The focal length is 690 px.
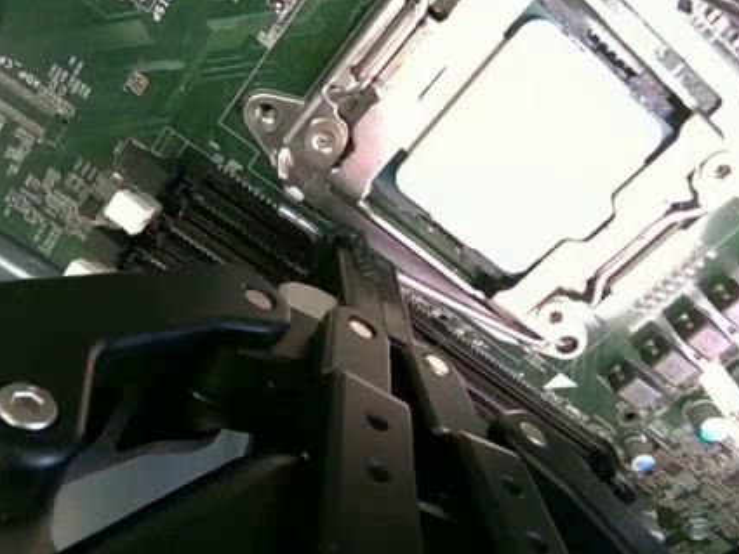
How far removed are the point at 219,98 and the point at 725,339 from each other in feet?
0.434

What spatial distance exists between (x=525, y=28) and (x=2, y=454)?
0.117 meters

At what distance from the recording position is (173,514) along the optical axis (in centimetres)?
7.1

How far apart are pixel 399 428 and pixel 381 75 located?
0.251 feet

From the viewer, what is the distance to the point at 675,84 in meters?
0.145

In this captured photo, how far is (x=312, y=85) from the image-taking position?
0.148 metres

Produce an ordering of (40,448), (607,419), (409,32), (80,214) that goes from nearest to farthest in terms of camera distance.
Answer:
1. (40,448)
2. (409,32)
3. (80,214)
4. (607,419)

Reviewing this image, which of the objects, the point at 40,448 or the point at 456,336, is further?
the point at 456,336

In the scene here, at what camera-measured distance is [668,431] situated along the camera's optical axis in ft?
0.647

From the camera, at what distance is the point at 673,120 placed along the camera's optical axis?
0.491 ft

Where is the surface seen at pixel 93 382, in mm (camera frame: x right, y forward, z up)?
(-34, 81, -13)

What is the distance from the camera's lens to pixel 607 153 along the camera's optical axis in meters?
0.150

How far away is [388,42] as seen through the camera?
0.454 ft

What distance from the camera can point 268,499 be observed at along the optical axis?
0.081 meters

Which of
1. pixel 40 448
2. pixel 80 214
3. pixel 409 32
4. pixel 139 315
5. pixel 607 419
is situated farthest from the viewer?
pixel 607 419

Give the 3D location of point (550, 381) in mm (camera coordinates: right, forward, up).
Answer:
(48, 187, -28)

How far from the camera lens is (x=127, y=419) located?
0.099 meters

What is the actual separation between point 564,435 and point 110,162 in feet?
0.453

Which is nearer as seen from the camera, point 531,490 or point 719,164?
point 531,490

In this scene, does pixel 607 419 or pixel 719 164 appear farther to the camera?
pixel 607 419

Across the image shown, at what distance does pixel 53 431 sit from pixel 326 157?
3.67 inches

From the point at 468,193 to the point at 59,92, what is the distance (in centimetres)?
9.1

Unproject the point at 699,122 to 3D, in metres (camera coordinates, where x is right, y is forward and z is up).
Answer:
(0.066, 0.148, 0.031)
